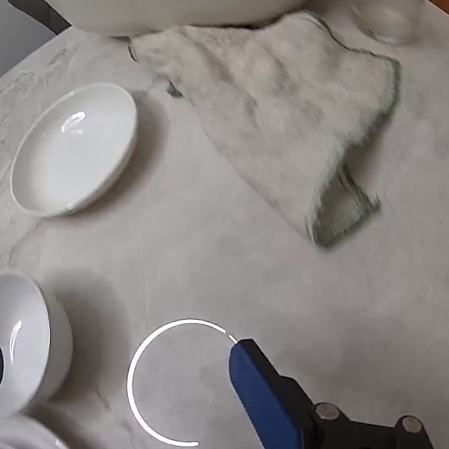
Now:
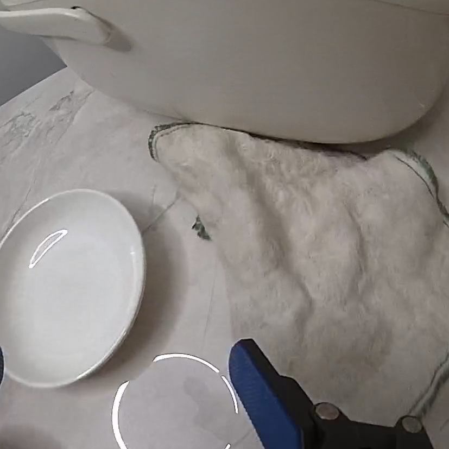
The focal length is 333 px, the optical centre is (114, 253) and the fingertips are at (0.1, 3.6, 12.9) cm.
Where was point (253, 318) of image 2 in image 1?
[217, 116]
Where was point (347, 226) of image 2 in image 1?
[267, 56]
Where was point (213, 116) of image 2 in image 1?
[167, 20]
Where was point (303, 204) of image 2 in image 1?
[235, 53]
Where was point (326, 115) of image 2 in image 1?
out of view
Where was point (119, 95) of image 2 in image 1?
[103, 24]
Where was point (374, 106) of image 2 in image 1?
out of view
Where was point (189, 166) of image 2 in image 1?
[157, 48]
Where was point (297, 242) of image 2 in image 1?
[236, 73]
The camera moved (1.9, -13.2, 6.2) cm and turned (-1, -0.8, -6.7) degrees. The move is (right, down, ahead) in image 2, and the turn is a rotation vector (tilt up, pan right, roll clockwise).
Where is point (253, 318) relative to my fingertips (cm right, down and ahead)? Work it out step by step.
In image 1: (217, 116)
Lens distortion: too large to triangulate
Depth ≈ 16.4 cm
Right of the camera ≈ 7.4 cm
Down from the camera ≈ 3.5 cm
From the fingertips = (right, down, depth) − fingertips = (7.4, 3.5, 16.4) − (0.1, 3.6, 12.9) = (7.3, -0.1, 3.5) cm
Is that point where the fingertips would close? no
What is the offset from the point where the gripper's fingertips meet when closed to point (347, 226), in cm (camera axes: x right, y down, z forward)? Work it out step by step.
In image 1: (267, 56)
Lens distortion: too large to triangulate
Depth ≈ 14.4 cm
Right of the camera ≈ 12.3 cm
Down from the camera ≈ -1.5 cm
From the fingertips = (right, down, depth) − fingertips = (12.3, -1.5, 14.4) − (0.1, 3.6, 12.9) = (12.2, -5.1, 1.5) cm
Is that point where the fingertips would close? no
